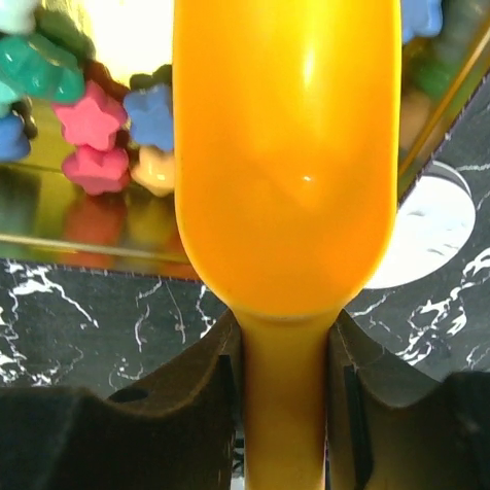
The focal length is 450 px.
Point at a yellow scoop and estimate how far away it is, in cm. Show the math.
Pixel: (287, 66)
Edges: (184, 247), (385, 247)
Apparent span = 385 − 184 = 201 px
True span ≈ 5.0 cm
Distance from the camera = focal length × true span ÷ apparent span = 450 × 5.0 ÷ 201 = 11.2 cm
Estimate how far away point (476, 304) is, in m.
0.31
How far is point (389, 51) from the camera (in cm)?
10.4
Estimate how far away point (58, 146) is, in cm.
17.0
